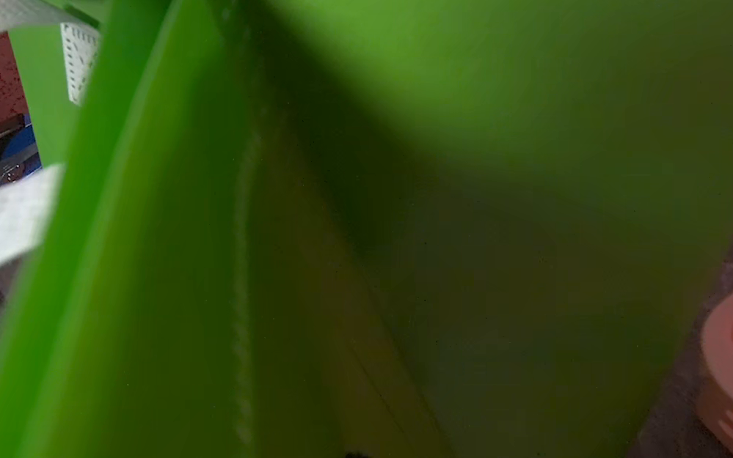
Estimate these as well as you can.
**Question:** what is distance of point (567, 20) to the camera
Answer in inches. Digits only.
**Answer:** 2.5

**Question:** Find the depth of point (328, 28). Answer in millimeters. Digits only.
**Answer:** 65

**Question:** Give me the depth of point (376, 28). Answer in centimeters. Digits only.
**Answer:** 6.4

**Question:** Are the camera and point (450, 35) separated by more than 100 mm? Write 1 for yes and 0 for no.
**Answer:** 0

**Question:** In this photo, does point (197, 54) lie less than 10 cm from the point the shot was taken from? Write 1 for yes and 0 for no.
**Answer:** 1

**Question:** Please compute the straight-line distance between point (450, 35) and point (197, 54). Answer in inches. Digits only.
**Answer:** 1.3

